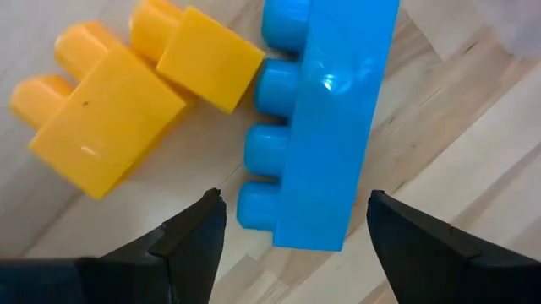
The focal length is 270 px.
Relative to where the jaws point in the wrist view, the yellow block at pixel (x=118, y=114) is 3 cm up.
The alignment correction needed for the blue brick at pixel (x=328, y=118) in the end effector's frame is 2 cm right and 3 cm up.
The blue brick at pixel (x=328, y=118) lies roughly 4 cm from the fingertips.
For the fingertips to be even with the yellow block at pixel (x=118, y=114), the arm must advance 2 cm.
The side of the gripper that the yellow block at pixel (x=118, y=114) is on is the left.
